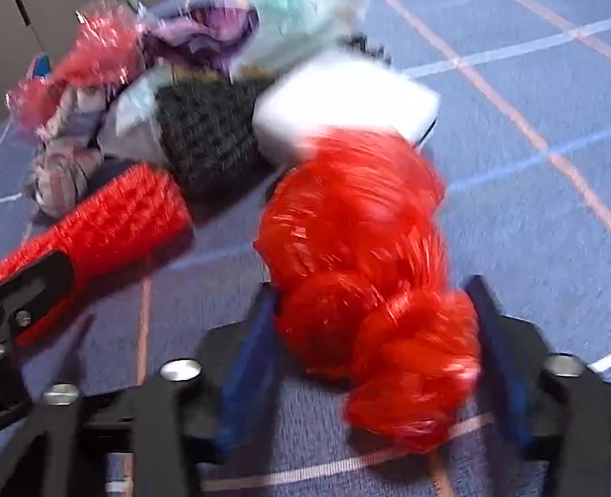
**Question:** Depth of the red plastic bag at pixel (365,254) from the viewer?
**Answer:** around 9.9 centimetres

**Question:** Depth of the spot at (204,157) from the viewer?
**Answer:** around 17.0 centimetres

**Question:** Depth of the spot at (20,337) from the viewer?
**Answer:** around 15.5 centimetres

**Question:** Depth of the spot at (357,192) from the viewer?
**Answer:** around 10.3 centimetres

**Question:** Depth of the spot at (222,194) from the viewer?
**Answer:** around 19.2 centimetres

**Question:** Depth of the spot at (540,225) from the viewer?
**Answer:** around 13.7 centimetres

**Question:** I wonder if the spot at (196,93) is further away from the camera than the spot at (579,14). Reply YES or NO.
**Answer:** NO

**Question:** If you stretched a string from the spot at (20,337) straight to the spot at (540,225), how long would it be?
**Answer:** around 21.9 centimetres

